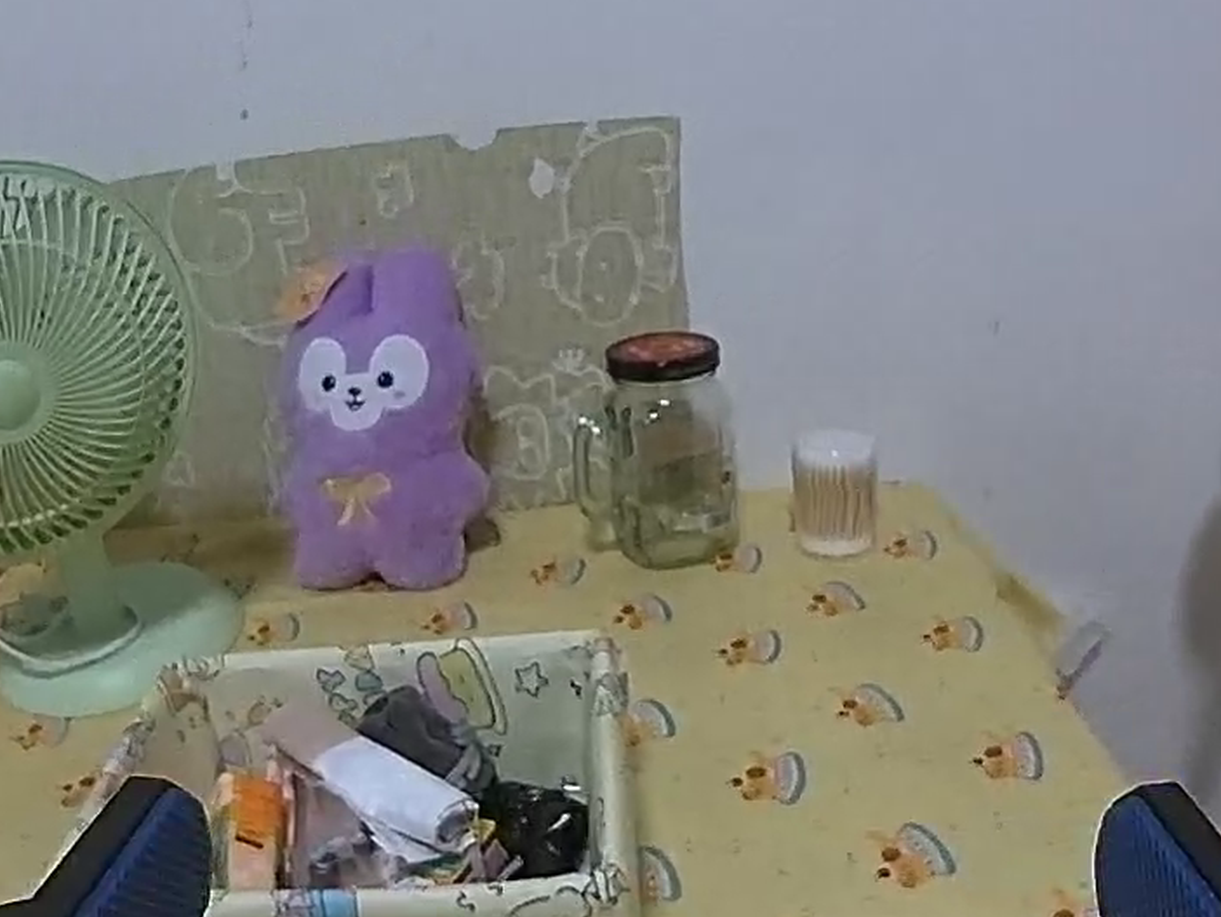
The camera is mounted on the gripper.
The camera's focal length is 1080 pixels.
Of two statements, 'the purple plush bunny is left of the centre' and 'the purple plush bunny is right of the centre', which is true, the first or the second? the first
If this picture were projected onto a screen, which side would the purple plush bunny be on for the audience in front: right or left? left
